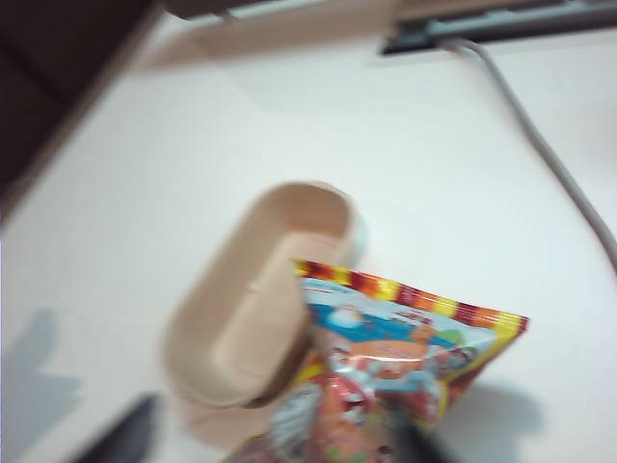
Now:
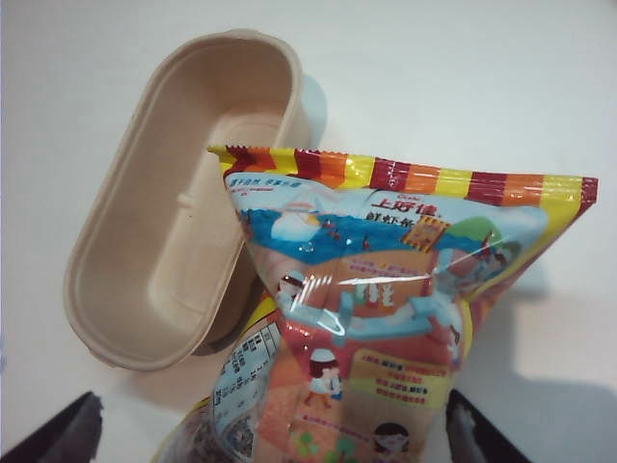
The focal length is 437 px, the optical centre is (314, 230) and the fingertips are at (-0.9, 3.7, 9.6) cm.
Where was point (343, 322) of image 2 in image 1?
[369, 379]
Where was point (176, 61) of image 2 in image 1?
[272, 194]
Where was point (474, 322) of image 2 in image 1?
[450, 397]
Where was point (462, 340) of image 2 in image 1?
[439, 405]
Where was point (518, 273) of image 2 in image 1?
[478, 370]
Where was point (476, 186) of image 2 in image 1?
[457, 311]
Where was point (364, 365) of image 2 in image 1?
[378, 407]
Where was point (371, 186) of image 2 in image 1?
[394, 300]
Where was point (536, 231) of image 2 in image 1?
[488, 343]
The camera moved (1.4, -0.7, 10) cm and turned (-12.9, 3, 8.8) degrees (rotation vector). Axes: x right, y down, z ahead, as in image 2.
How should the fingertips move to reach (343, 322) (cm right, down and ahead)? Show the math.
Same point in image 1: (369, 379)
Lens distortion: small
Without the rotation = (369, 379) rotated by (12.9, -3, -8.8) degrees = (358, 267)
Disparity in y = 267 − 322 = -55 px
Pixels from centre = 267 − 230 = 37 px
Depth = (focal length × move down − pixels from centre × move ahead) ÷ disparity = (437 × (-0.7) − 37 × 10) ÷ (-55) = (-305.9 − 370) ÷ (-55) = -675.9 ÷ (-55) = 12.3 cm
Right of the camera = (x − centre x) × depth ÷ focal length = (343 − 314) × 12.3 ÷ 437 = 0.8 cm
Down from the camera = (y − centre y) × depth ÷ focal length = (322 − 230) × 12.3 ÷ 437 = 2.6 cm
Offset = (right, down, depth) − fingertips = (0.8, 2.6, 12.3) − (-0.9, 3.7, 9.6) = (1.7, -1.1, 2.7) cm
Between the fingers? no
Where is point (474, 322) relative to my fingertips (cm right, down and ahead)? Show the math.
Same point in image 1: (450, 397)
Lens distortion: small
Without the rotation = (450, 397) rotated by (12.9, -3, -8.8) degrees = (434, 271)
Disparity in y = 271 − 322 = -51 px
Pixels from centre = 271 − 230 = 41 px
Depth = (focal length × move down − pixels from centre × move ahead) ÷ disparity = (437 × (-0.7) − 41 × 10) ÷ (-51) = (-305.9 − 410) ÷ (-51) = -715.9 ÷ (-51) = 14.0 cm
Right of the camera = (x − centre x) × depth ÷ focal length = (474 − 314) × 14.0 ÷ 437 = 5.1 cm
Down from the camera = (y − centre y) × depth ÷ focal length = (322 − 230) × 14.0 ÷ 437 = 2.9 cm
Offset = (right, down, depth) − fingertips = (5.1, 2.9, 14.0) − (-0.9, 3.7, 9.6) = (6.0, -0.8, 4.4) cm
Between the fingers? no
